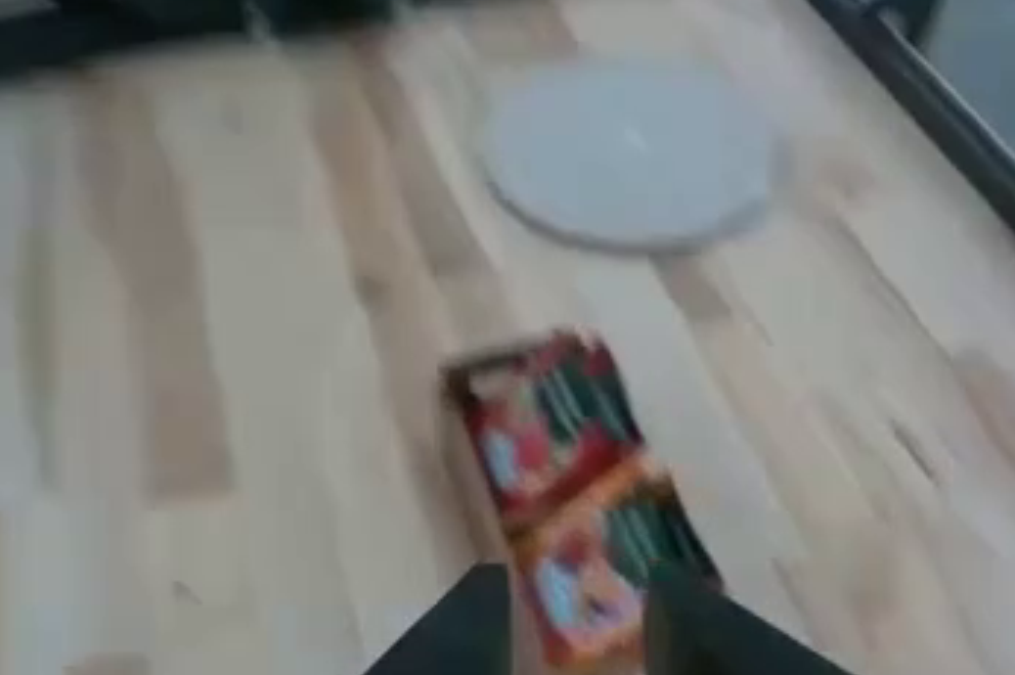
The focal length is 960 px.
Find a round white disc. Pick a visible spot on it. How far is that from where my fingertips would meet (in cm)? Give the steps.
Where the fingertips would meet: at (581, 597), depth ≈ 10.9 cm
Round white disc: at (632, 148), depth ≈ 62.6 cm
Forward = object depth − fingertip depth = 62.6 − 10.9 = 51.7 cm
Right of the fingertips ≈ 8.4 cm
Down from the fingertips ≈ -20.6 cm
Straight-line distance = √(forward² + right² + down²) = √(51.7² + 8.4² + (-20.6)²) = 56.3 cm
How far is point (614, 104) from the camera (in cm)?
65.3
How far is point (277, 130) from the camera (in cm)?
65.0
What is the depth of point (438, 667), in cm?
7.9
